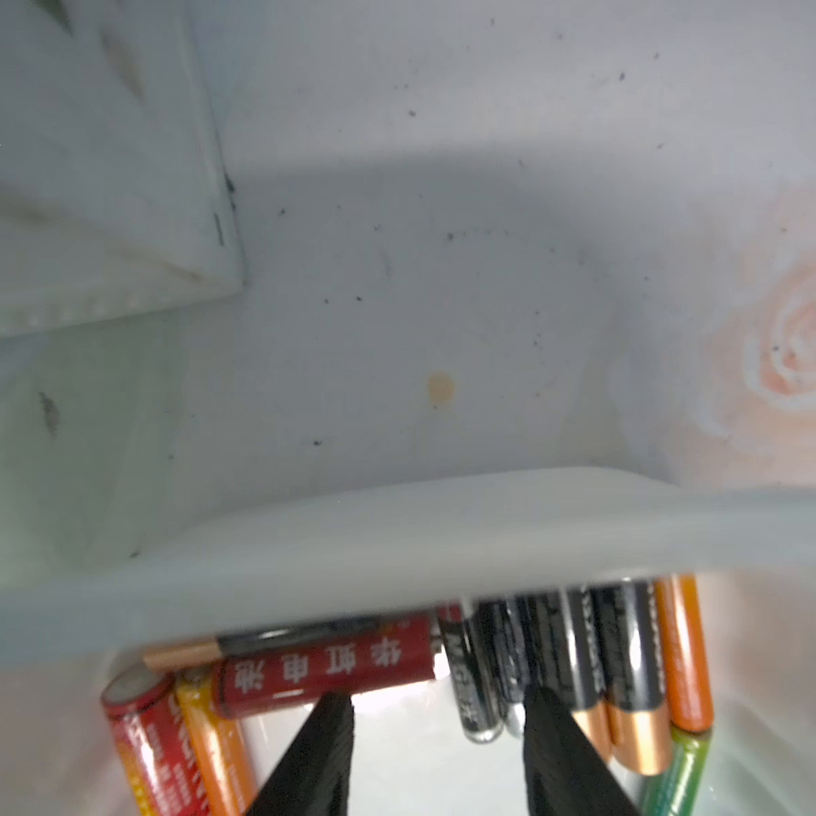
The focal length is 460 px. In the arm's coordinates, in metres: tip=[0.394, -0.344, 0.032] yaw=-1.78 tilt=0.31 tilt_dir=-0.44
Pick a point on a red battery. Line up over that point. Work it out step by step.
Red battery: at (322, 671)
Going straight down, the gripper lands at: (437, 676)
Offset right in the picture ≈ -0.025 m
Offset up in the picture ≈ 0.002 m
Picture right, in the arm's axes = (cos(yaw), sin(yaw)) = (cos(-1.78), sin(-1.78)) = (-0.208, -0.978)
Picture up, in the arm's axes = (-sin(yaw), cos(yaw)) = (0.978, -0.208)
Move = offset right · picture right + offset up · picture up = -0.025 · (-0.208, -0.978) + 0.002 · (0.978, -0.208) = (0.007, 0.024) m
New position = tip + move = (0.394, -0.344) + (0.007, 0.024) = (0.401, -0.320) m
Distance to move = √(0.007² + 0.024²) = 0.025 m
Lined up already (within 0.02 m)? 0.025 ≥ 0.02, so no
